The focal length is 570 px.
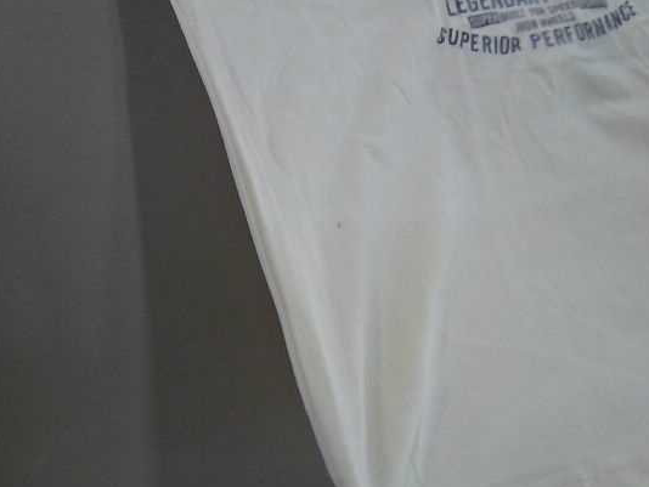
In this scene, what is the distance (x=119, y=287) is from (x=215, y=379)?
62 millimetres

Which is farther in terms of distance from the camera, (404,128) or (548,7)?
(548,7)

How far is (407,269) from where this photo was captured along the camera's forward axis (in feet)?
0.850

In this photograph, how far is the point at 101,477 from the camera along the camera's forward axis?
9.91 inches

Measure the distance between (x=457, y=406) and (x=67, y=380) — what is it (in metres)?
0.177

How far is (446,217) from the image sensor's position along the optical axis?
10.98 inches

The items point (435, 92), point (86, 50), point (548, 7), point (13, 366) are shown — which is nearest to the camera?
point (13, 366)

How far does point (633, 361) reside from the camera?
300 mm

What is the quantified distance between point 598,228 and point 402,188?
0.125 metres

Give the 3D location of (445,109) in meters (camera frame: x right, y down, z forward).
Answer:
(0.063, -0.070, 0.296)

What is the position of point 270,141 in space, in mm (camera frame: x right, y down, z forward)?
(-24, -46, 255)

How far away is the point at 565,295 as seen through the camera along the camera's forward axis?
11.77 inches

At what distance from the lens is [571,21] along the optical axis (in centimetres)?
32.5

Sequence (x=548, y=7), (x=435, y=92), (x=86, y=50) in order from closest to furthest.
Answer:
(x=86, y=50) → (x=435, y=92) → (x=548, y=7)

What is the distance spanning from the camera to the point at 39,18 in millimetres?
268

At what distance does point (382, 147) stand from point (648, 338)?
0.182m

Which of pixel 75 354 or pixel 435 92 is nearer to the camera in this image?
pixel 75 354

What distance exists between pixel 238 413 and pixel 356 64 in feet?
0.592

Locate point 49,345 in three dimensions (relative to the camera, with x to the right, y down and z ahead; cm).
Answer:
(-12.4, 4.6, 25.3)

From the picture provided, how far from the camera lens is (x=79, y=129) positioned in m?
0.266

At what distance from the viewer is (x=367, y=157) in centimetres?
26.9

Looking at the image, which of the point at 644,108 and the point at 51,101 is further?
the point at 644,108
